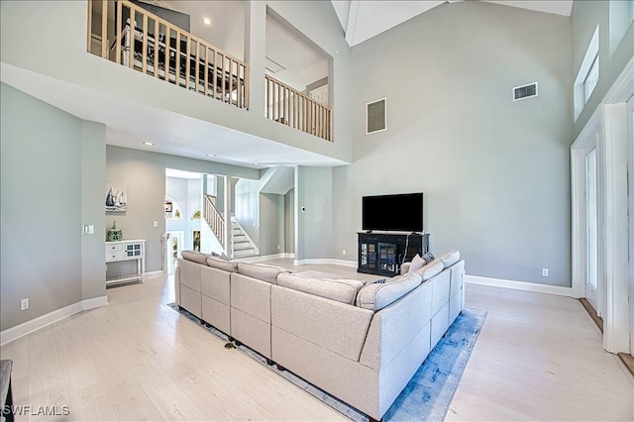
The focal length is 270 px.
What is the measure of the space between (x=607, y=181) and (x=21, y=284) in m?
5.91

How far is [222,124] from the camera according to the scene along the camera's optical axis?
3729 millimetres

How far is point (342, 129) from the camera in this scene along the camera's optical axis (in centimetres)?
631

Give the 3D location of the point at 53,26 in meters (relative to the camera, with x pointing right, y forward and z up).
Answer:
(-2.38, 2.46, 1.67)

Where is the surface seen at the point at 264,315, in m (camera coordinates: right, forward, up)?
(-0.44, 2.30, -0.88)

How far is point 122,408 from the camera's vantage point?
1778 millimetres

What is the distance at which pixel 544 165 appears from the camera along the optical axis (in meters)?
4.25

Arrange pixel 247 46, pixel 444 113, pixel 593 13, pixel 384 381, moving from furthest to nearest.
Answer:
pixel 444 113
pixel 247 46
pixel 593 13
pixel 384 381

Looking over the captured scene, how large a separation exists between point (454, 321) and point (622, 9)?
3325 mm

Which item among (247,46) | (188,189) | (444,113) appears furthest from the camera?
(188,189)

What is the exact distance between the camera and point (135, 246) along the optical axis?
503cm

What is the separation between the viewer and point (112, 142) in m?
4.71

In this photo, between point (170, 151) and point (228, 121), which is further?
point (170, 151)

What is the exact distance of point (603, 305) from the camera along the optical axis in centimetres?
257

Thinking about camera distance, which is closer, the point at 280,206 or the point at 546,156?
the point at 546,156

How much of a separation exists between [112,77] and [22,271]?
2280 mm

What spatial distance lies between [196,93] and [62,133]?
1.71m

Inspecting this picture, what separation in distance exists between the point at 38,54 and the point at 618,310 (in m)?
5.59

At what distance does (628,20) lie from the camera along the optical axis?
2.32 meters

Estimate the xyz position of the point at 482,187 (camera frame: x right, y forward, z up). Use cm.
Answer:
(291, 477, 41)

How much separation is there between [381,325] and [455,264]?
79.2 inches

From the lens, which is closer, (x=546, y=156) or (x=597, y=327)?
(x=597, y=327)

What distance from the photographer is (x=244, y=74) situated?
13.5 feet
